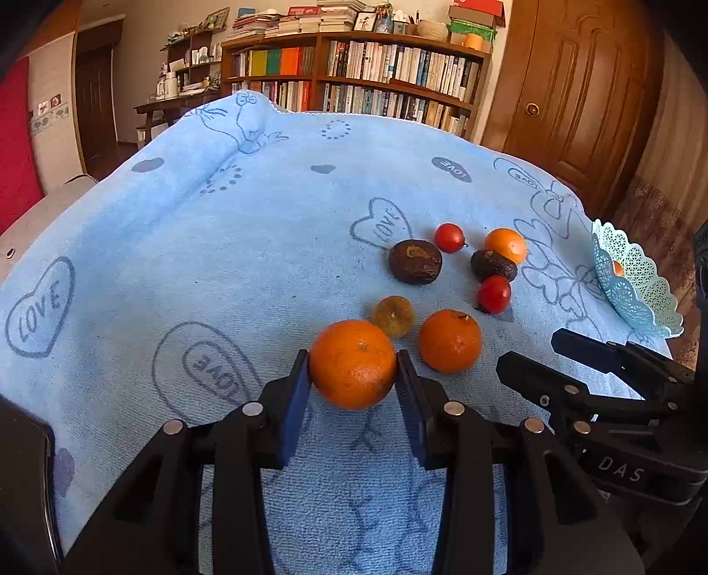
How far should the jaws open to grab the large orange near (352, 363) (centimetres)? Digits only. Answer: 3.7
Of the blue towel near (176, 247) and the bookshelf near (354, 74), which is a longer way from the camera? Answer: bookshelf
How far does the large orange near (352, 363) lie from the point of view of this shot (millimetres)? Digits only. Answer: 105
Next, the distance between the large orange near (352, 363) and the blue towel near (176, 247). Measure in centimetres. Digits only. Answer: 17.4
